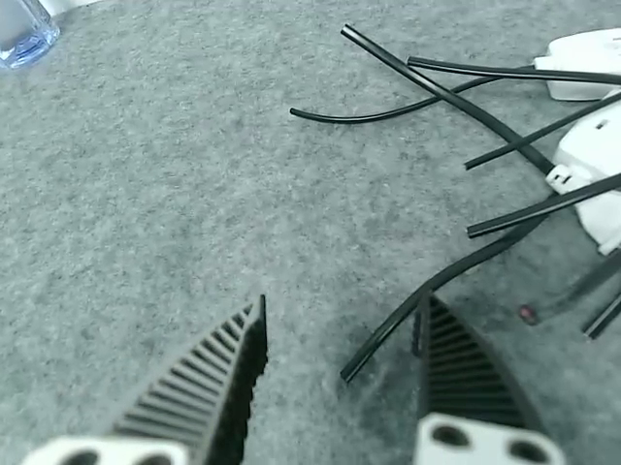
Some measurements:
Measured in 3D, the distance from the spot at pixel (573, 391) to the spot at pixel (456, 170) is 4 inches.
The estimated depth of the spot at pixel (378, 64) from the camera is 11 inches.
A straight line from the spot at pixel (113, 397) to the spot at pixel (511, 62) would be 11 inches long.
Looking at the spot at pixel (39, 420) and the spot at pixel (511, 62), the one further back is the spot at pixel (511, 62).
Along the camera's viewing axis, the spot at pixel (113, 397) is 8 inches out.
The vector from the spot at pixel (115, 70) to the spot at pixel (39, 420) has a length of 10 inches.
Seen from the camera, the spot at pixel (115, 70) lies at a depth of 13 inches.
The nearer to the camera, of the spot at pixel (456, 170) and the spot at pixel (573, 391), is the spot at pixel (573, 391).
